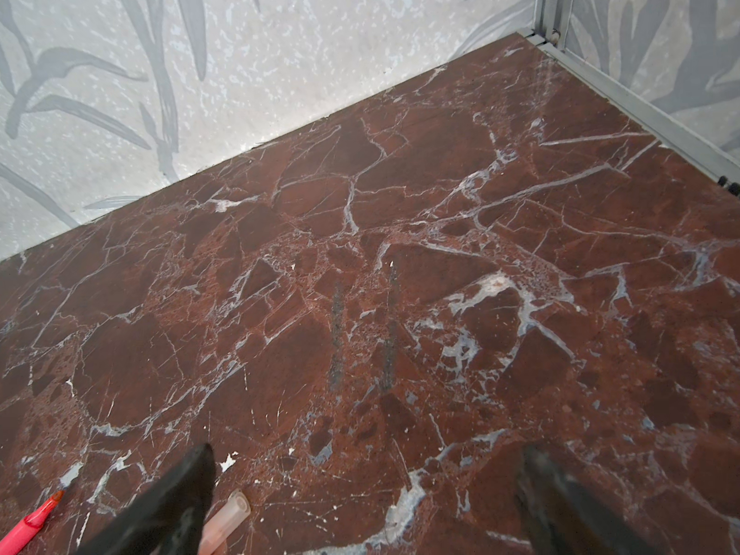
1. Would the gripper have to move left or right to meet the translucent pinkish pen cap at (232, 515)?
Left.
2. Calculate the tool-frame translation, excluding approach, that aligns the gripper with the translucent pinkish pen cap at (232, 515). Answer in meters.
0.08 m to the left / 0.13 m down.
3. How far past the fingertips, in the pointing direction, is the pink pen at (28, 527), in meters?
About 0.08 m.
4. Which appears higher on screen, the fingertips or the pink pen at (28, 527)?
The fingertips.
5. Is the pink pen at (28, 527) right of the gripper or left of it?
Left.
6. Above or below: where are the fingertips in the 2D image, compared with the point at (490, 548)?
Above.
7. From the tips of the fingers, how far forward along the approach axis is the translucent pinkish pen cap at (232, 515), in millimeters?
About 56 mm.
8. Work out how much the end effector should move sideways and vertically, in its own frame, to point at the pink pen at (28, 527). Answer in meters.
0.26 m to the left / 0.18 m down.
